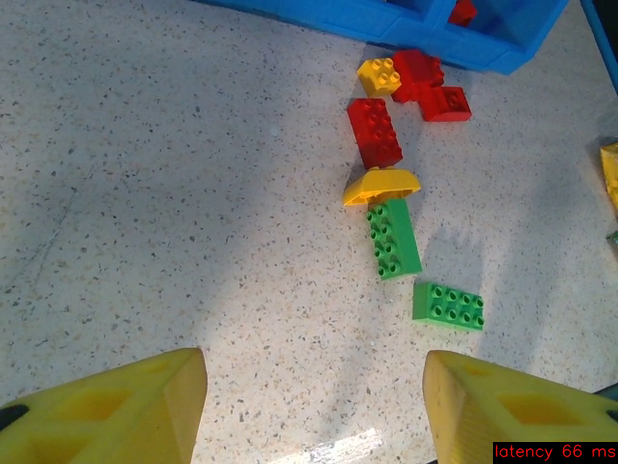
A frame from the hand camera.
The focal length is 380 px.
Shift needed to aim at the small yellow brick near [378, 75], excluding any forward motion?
6.1 centimetres to the right, 4.3 centimetres up.
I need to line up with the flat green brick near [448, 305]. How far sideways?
11.5 centimetres to the right.
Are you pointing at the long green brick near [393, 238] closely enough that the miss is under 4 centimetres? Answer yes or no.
No.
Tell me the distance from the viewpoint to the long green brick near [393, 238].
Approx. 30.7 centimetres.
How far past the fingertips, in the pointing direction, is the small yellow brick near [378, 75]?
Approx. 32.8 centimetres.
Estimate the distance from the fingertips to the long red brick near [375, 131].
Approx. 27.9 centimetres.
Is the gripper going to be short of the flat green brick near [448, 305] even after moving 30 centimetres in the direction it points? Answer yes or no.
No.
